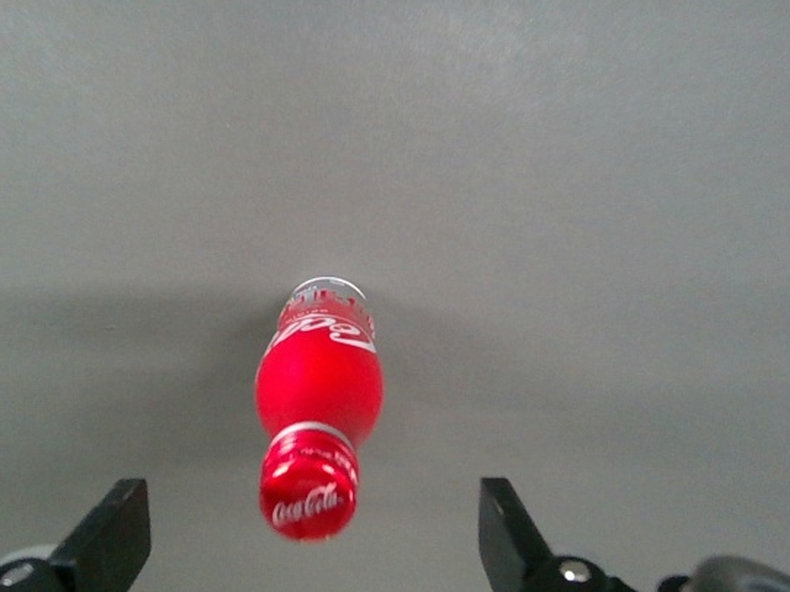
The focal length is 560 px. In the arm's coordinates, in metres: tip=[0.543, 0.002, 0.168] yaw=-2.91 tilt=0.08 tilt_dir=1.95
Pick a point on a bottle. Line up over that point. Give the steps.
Bottle: pixel (318, 375)
Going straight down, the gripper lands at: (308, 488)
Offset right in the picture ≈ 0.002 m
Offset up in the picture ≈ 0.023 m
Picture right, in the arm's axes = (cos(yaw), sin(yaw)) = (cos(-2.91), sin(-2.91)) = (-0.973, -0.230)
Picture up, in the arm's axes = (-sin(yaw), cos(yaw)) = (0.230, -0.973)
Move = offset right · picture right + offset up · picture up = 0.002 · (-0.973, -0.230) + 0.023 · (0.230, -0.973) = (0.003, -0.023) m
New position = tip + move = (0.543, 0.002) + (0.003, -0.023) = (0.546, -0.021) m
Distance to move = √(0.003² + (-0.023)²) = 0.023 m
Lined up before moving (within 0.02 m)? 0.023 ≥ 0.02, so no
